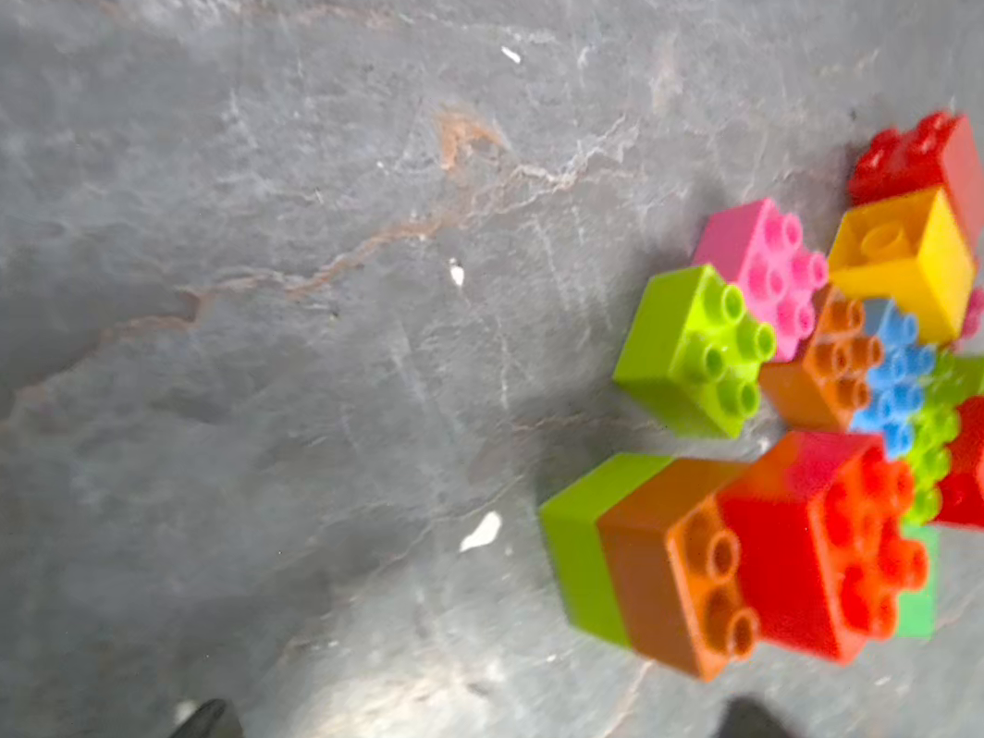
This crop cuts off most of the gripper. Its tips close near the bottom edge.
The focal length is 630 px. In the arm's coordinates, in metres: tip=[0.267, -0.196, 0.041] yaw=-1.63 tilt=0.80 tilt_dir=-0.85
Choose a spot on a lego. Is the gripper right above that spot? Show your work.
Lego: at (815, 537)
Where the gripper would land: (372, 663)
Offset right in the picture ≈ 0.058 m
Offset up in the picture ≈ 0.025 m
Picture right, in the arm's axes = (cos(yaw), sin(yaw)) = (cos(-1.63), sin(-1.63)) = (-0.059, -0.998)
Picture up, in the arm's axes = (-sin(yaw), cos(yaw)) = (0.998, -0.059)
Move = offset right · picture right + offset up · picture up = 0.058 · (-0.059, -0.998) + 0.025 · (0.998, -0.059) = (0.022, -0.059) m
New position = tip + move = (0.267, -0.196) + (0.022, -0.059) = (0.289, -0.255) m
Length of the move = √(0.022² + (-0.059)²) = 0.063 m
Lined up (within 0.02 m)? 0.063 ≥ 0.02, so no
